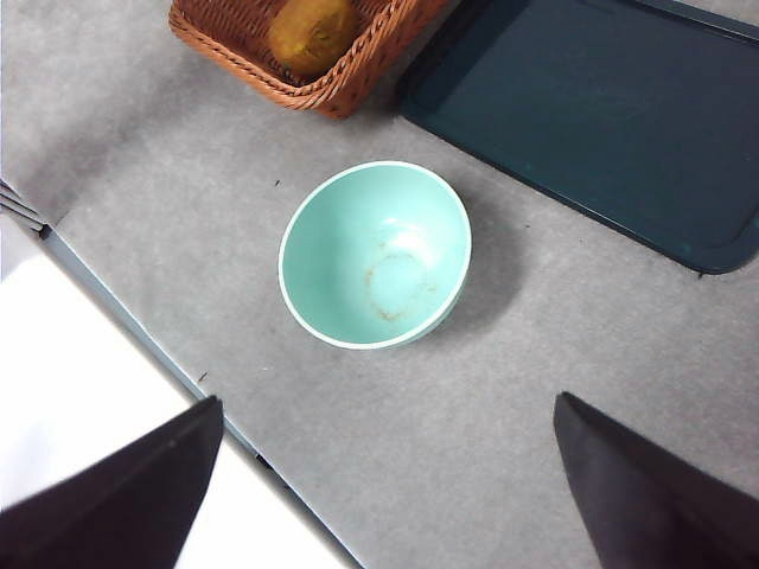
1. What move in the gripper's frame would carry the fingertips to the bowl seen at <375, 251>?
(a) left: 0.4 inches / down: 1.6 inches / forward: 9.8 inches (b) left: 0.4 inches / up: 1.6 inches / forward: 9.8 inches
a
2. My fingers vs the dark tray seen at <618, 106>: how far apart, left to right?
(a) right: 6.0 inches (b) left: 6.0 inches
a
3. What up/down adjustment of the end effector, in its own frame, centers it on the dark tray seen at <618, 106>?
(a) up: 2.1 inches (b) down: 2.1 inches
a
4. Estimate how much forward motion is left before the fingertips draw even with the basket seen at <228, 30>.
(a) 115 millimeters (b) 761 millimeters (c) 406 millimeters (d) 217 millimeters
c
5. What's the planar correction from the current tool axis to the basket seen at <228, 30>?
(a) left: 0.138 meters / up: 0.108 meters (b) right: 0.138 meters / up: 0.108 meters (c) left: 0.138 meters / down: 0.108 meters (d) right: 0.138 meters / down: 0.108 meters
a
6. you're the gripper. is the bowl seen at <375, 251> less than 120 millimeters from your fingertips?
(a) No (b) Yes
a
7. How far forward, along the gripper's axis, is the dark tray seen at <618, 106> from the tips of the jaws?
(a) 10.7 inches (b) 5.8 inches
a
